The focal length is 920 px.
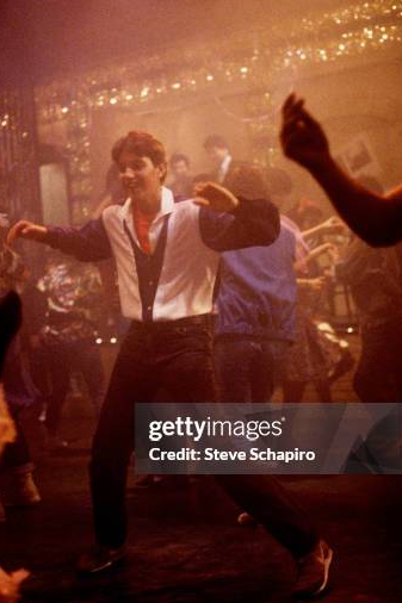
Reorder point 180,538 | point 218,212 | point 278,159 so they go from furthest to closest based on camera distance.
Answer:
point 278,159 > point 180,538 > point 218,212

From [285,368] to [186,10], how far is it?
6454mm

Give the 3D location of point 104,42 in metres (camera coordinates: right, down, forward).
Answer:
(-1.29, -3.46, 12.33)

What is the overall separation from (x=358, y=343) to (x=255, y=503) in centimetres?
622

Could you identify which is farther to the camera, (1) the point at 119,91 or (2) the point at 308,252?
(1) the point at 119,91

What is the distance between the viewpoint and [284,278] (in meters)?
6.12

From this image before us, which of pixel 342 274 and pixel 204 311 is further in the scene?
pixel 342 274

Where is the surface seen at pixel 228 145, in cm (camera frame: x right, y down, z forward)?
(35, -201, 1195)

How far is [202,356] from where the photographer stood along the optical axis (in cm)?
427

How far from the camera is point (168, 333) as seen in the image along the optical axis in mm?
4278

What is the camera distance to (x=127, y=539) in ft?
16.4

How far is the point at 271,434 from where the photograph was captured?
7189 mm

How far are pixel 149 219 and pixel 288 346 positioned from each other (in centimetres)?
199

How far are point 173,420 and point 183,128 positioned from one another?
672cm

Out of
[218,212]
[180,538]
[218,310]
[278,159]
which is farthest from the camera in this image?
[278,159]

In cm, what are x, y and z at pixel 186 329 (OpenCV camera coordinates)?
(-7, 13, 429)

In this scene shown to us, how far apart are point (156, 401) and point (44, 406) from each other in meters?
3.05

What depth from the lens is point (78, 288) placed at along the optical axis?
27.0 feet

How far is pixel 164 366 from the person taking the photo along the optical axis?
4.26m

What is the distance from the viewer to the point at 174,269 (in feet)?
14.2

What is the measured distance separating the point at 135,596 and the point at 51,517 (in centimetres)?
176

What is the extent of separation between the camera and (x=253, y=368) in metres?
5.92

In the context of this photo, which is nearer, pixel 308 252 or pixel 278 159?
pixel 308 252
